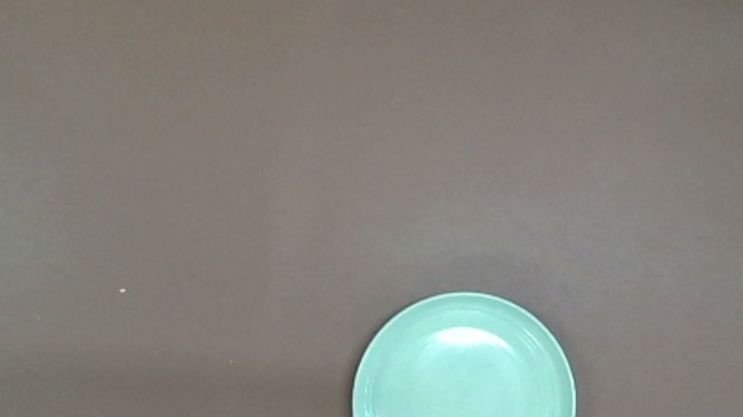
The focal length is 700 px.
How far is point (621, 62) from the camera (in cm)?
64.6
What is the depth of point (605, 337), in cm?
64.2
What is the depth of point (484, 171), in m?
0.643
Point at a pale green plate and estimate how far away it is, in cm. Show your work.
Position in the image: (463, 390)
Endpoints: (353, 404), (574, 404)
Size in pixels = 574 - 353 = 221 px
True size ≈ 19.7 cm
Distance = focal length * true size / size in pixels = 700 * 19.7 / 221 = 62.4 cm
